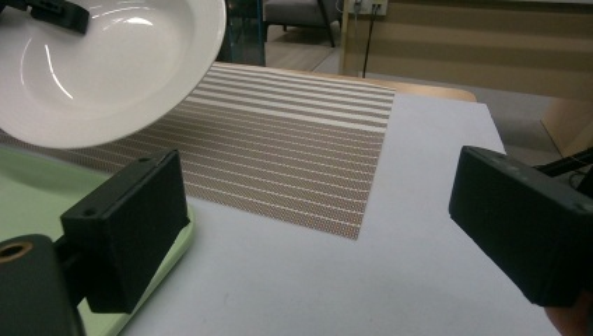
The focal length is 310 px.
What is the direct line distance between the spot at [351, 216] and the plate located at [98, 69] in cm? Reply in plain English.
roughly 25.9 centimeters

What is the direct line distance between the spot at [144, 226] and the placemat located at [294, 153] in cm? Reply in plain English.
roughly 22.0 centimeters

What is the direct line distance between the spot at [465, 132] and the spot at [534, 62] in cm? Reply in plain English.
roughly 136.9 centimeters

What is the direct line distance between the spot at [154, 41] and the spot at [519, 193] in cm? Reply in plain English.
roughly 30.8 centimeters

What's the distance from my viewpoint to the spot at [351, 216] in cm? Reply in plain English.
22.1 centimeters, roughly.

Which sits in front relative to the camera, the plate located at [98, 69] or the spot at [435, 79]? Reply in plain English.
The nearer one is the plate located at [98, 69].

How far is the placemat located at [294, 153] from where the picture was taken in cm? Reply in plain English.
28.9 centimeters, roughly.

Tell me the distance from the camera to the spot at [519, 193]. Measure in cm. Reply in plain English.
Maybe 6.7 centimeters.

